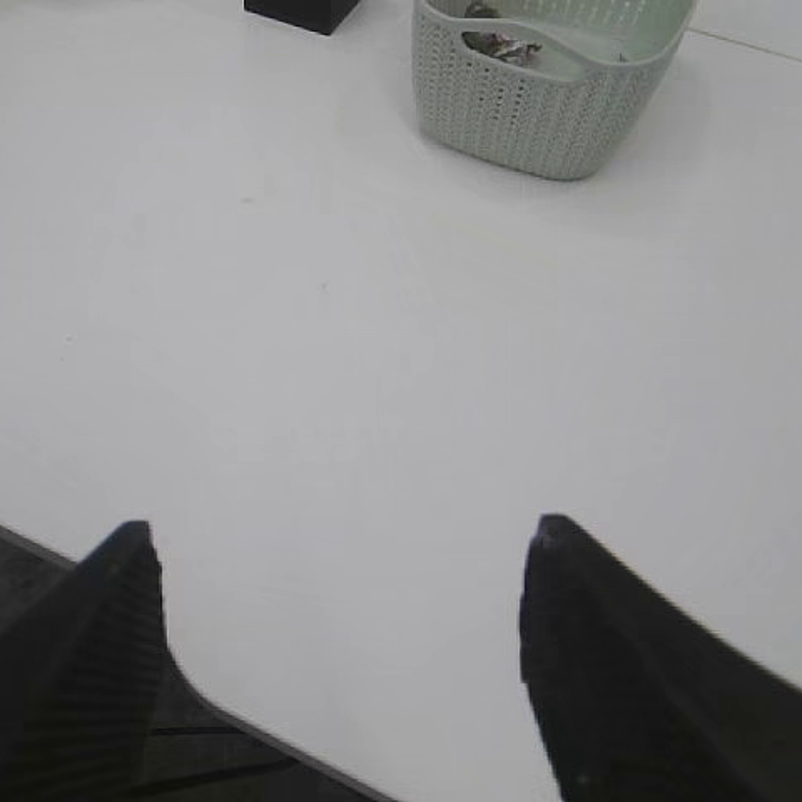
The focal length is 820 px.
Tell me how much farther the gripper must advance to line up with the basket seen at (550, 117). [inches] about 15.3in
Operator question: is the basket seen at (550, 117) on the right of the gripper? yes
